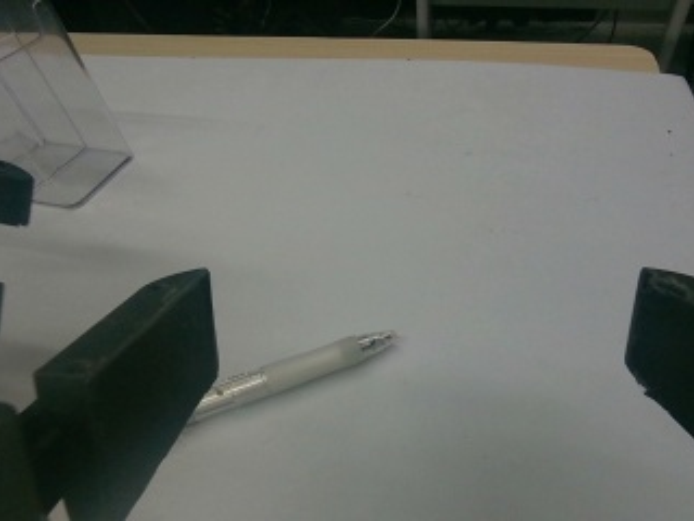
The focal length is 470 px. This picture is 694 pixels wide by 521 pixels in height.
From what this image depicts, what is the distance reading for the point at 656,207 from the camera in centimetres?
23.4

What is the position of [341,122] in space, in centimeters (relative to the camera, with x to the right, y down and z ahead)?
(-0.3, -9.5, 32.5)

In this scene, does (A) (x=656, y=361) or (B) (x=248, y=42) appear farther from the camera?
(B) (x=248, y=42)

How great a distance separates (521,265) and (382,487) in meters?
0.119

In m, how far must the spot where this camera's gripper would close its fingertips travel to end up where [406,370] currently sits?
0.089

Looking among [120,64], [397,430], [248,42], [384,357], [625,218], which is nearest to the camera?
[397,430]

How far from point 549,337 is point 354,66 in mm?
279

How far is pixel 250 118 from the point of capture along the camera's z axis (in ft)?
1.133

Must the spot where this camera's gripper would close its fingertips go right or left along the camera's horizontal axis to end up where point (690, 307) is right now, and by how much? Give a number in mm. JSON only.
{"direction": "right", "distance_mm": 40}

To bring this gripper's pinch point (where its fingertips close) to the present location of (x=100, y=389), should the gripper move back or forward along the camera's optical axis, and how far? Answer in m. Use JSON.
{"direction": "back", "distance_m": 0.050}

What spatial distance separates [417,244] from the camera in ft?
0.783

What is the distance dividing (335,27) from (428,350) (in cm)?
188.1

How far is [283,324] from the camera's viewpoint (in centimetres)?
21.6

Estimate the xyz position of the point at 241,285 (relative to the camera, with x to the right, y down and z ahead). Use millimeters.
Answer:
(-51, 12, 236)

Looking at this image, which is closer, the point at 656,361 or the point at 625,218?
the point at 656,361

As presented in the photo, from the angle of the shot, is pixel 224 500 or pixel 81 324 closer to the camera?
pixel 224 500

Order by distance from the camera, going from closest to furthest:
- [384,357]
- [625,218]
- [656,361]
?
[656,361] < [384,357] < [625,218]

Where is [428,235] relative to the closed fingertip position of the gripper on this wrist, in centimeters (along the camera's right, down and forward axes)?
(2.6, -1.9, 13.0)

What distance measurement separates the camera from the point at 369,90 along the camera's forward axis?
351mm

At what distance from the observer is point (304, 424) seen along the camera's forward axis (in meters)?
0.182

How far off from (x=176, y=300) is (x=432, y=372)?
13.2 cm

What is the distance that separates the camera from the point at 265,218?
26.8 cm

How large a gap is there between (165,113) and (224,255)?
17.5cm

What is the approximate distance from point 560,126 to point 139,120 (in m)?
0.302

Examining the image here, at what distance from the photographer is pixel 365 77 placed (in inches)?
14.39

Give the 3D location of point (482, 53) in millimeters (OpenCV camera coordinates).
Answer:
(121, -185, 413)

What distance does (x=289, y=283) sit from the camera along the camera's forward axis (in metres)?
0.232
